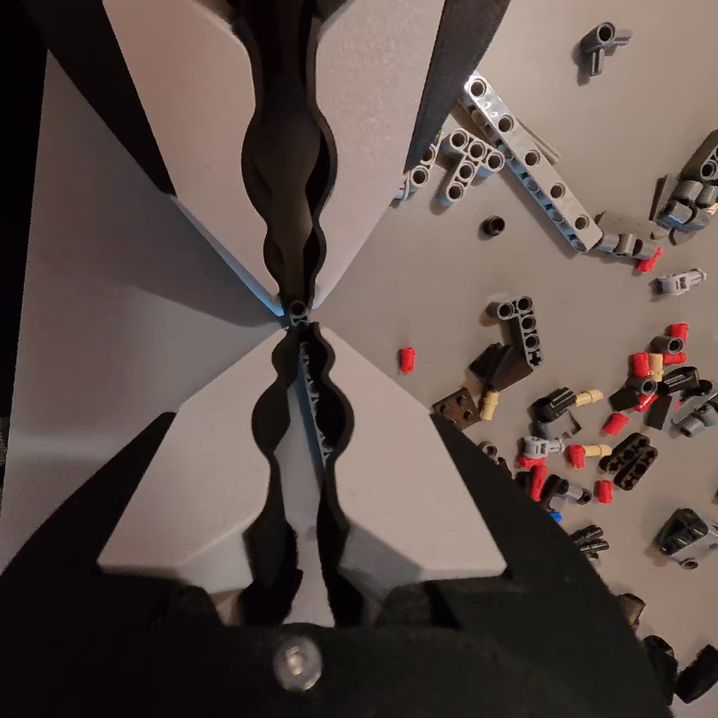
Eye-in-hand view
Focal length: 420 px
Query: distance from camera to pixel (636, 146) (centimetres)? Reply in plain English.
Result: Roughly 18.7 cm from the viewpoint.
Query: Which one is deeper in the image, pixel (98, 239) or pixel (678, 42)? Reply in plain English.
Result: Pixel (678, 42) is more distant.
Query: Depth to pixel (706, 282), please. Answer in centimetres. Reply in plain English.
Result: 20.5 cm, roughly.
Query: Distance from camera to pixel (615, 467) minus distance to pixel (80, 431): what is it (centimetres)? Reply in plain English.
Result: 5.5 cm.
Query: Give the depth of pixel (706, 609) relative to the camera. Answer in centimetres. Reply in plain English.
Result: I'd estimate 24.3 cm.
